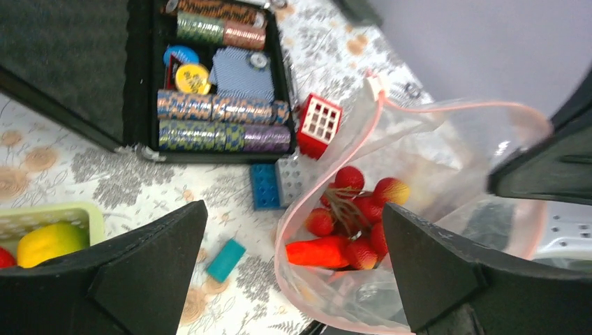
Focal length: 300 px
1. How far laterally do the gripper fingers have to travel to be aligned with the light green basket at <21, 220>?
Left: 23.9 centimetres.
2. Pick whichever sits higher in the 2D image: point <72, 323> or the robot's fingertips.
The robot's fingertips.
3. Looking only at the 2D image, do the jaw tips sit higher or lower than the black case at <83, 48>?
Lower.
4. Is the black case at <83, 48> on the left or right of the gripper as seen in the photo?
Left.
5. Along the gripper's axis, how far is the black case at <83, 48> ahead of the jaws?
Approximately 21.1 centimetres.
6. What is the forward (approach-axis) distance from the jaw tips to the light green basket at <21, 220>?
Approximately 5.2 centimetres.
